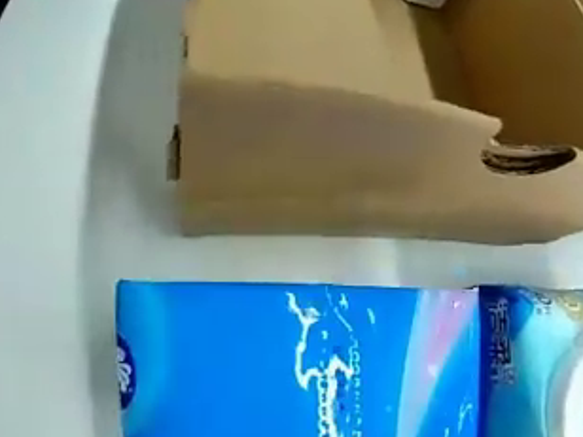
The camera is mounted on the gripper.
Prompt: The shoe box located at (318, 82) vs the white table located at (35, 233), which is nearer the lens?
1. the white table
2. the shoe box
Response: 2. the shoe box

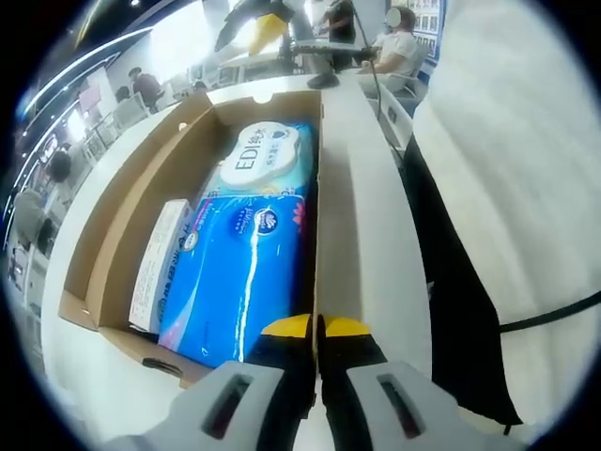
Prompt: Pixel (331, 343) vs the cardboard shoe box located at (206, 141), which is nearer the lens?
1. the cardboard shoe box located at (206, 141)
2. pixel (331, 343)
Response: 2. pixel (331, 343)

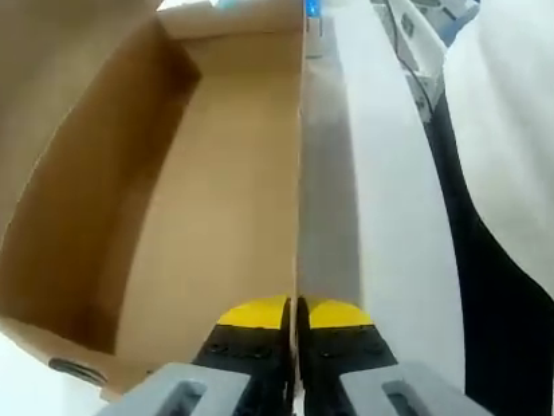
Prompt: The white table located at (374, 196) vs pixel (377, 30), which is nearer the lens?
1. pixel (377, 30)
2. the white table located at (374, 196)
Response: 2. the white table located at (374, 196)

